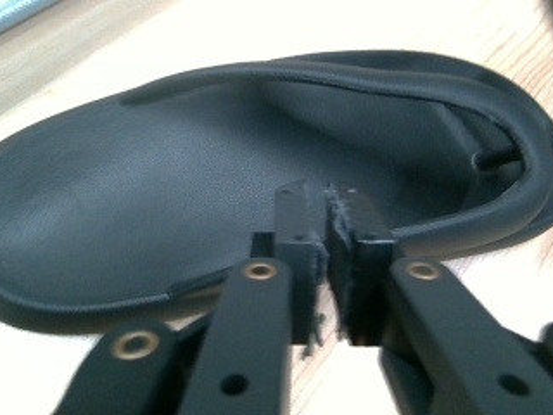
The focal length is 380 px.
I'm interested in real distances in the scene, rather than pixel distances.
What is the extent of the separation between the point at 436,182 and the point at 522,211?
54 millimetres

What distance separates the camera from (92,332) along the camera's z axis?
0.13 metres

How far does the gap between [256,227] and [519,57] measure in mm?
221

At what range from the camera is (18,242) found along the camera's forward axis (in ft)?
0.45

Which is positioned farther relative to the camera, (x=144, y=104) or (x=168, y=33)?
(x=168, y=33)

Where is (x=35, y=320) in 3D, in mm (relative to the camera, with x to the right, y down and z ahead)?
(-87, 41, 136)

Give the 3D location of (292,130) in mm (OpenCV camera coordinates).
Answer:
(8, -38, 184)

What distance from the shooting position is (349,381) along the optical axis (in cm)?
16.0

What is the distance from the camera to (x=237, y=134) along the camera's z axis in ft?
0.58

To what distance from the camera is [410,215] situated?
0.18 m

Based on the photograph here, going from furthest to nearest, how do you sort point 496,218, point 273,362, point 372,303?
point 496,218 → point 372,303 → point 273,362

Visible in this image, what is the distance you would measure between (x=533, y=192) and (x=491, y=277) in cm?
8.1

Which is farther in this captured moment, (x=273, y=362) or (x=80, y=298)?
(x=80, y=298)

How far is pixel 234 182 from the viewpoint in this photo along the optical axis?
0.17 m

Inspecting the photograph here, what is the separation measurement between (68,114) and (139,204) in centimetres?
5.5

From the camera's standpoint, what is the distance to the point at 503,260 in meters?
0.20

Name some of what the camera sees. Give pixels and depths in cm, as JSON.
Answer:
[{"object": "insole", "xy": [128, 199], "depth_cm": 15.9}]

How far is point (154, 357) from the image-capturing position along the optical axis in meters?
0.06
